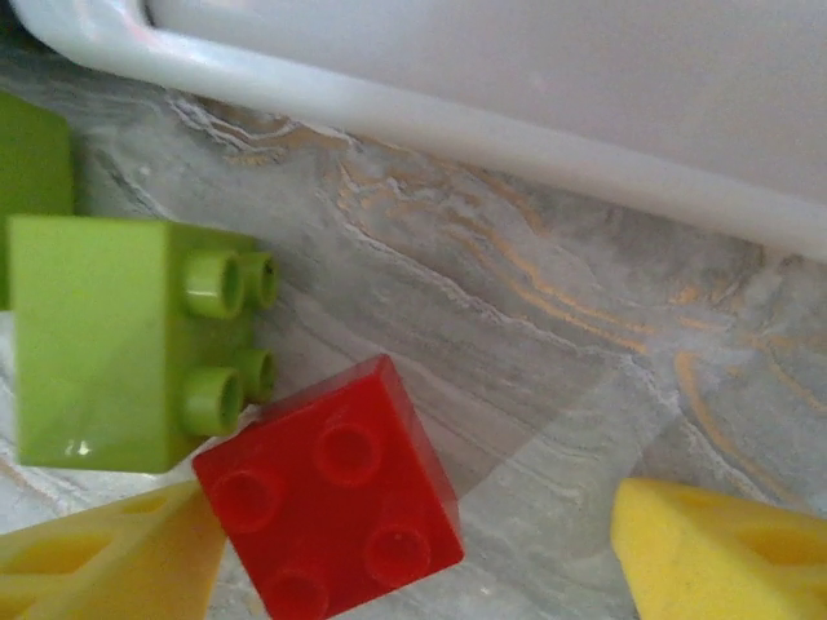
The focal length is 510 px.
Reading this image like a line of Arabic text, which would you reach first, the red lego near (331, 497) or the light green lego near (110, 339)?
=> the red lego
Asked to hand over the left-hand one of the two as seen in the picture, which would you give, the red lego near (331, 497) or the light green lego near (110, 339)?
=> the light green lego
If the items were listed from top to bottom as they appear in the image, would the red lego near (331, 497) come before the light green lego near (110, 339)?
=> no
